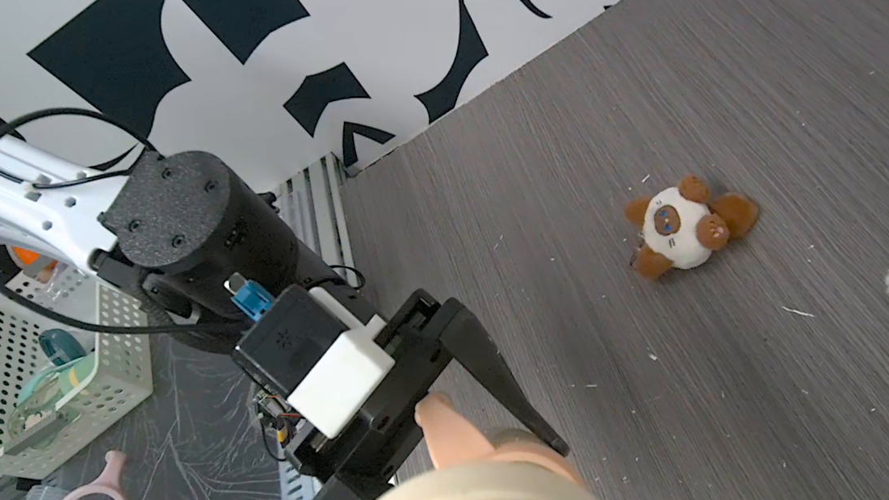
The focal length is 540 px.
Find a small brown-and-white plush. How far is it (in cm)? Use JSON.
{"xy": [690, 224], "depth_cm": 46.3}
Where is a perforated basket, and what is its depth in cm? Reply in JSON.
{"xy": [115, 389], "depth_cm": 66.6}
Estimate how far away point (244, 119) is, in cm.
69.7
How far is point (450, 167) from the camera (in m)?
0.670
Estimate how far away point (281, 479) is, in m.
0.560
